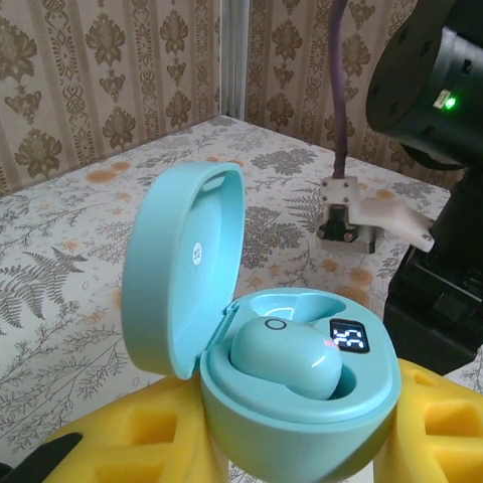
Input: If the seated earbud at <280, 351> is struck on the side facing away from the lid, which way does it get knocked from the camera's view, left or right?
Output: left
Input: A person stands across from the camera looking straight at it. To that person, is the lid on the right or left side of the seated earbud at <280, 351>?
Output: right
